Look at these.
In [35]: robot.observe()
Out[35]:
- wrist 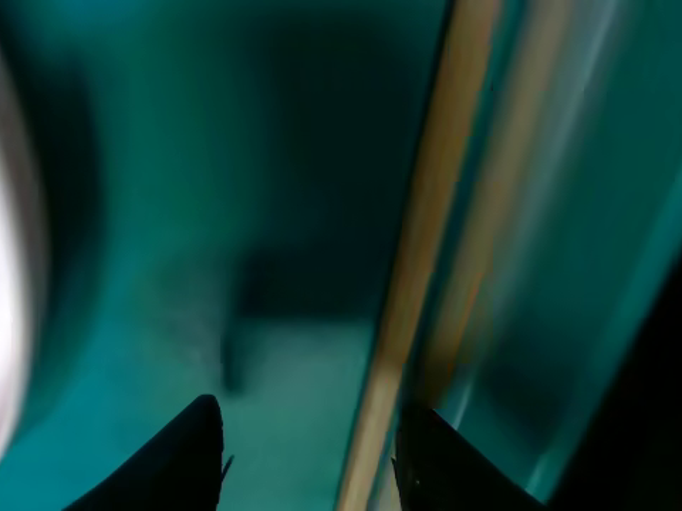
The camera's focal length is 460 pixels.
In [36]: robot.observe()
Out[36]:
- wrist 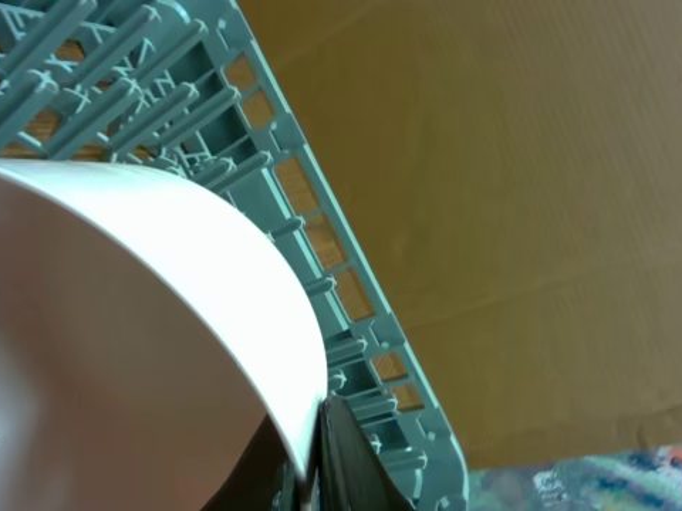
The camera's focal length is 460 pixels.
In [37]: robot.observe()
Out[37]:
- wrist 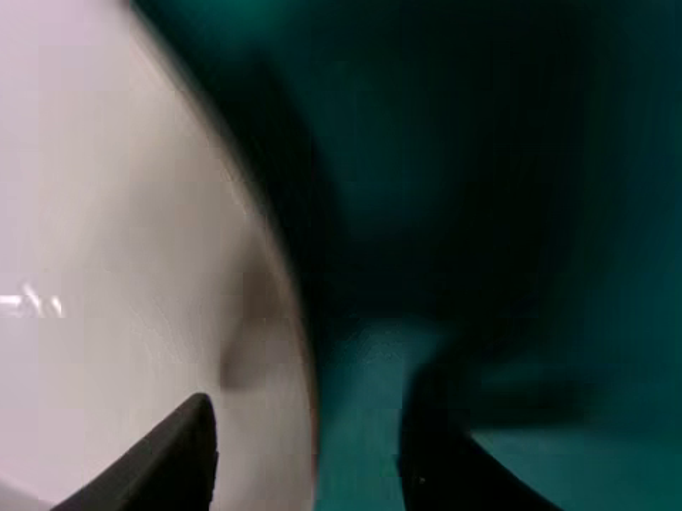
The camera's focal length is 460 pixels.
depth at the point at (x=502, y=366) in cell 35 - 92 millimeters
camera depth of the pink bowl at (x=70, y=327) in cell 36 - 130 millimeters
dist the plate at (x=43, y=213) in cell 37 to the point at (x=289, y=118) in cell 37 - 62 millimeters
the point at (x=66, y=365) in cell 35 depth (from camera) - 98 millimeters
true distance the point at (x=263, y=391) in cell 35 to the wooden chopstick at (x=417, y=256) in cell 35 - 45 millimeters
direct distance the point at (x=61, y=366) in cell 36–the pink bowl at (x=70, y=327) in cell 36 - 14 millimeters
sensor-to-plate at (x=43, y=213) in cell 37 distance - 99 millimeters
